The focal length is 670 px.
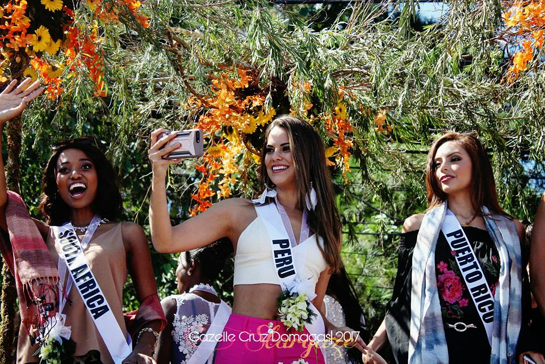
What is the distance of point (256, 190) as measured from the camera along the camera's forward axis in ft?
13.7

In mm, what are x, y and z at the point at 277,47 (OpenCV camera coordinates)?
(21, -571, 2842)

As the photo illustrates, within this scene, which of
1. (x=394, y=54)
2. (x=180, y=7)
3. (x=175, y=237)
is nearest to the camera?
(x=175, y=237)

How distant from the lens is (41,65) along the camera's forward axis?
288cm

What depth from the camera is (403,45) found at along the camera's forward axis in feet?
11.6

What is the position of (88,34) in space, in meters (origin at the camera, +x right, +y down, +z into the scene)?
(-0.77, -0.62, 2.79)

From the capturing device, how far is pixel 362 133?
12.2 feet

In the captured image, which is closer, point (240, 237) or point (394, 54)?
point (240, 237)

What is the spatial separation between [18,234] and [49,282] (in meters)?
0.23

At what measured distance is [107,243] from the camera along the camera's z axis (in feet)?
9.23

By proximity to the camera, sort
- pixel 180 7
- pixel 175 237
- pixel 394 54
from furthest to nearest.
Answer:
pixel 394 54, pixel 180 7, pixel 175 237

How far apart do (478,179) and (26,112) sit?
261cm

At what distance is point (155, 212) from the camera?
2.43 m

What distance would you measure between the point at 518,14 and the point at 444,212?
116 centimetres

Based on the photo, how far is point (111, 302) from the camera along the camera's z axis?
108 inches

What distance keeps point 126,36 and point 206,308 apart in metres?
1.55

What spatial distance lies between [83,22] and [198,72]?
1.81 ft

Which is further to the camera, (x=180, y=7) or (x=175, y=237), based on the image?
(x=180, y=7)

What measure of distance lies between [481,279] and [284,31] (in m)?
1.58

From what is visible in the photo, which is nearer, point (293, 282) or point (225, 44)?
point (293, 282)

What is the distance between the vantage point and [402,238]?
3.18 meters

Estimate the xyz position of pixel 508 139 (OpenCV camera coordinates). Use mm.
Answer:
(1471, -261, 4148)

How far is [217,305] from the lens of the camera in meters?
3.38
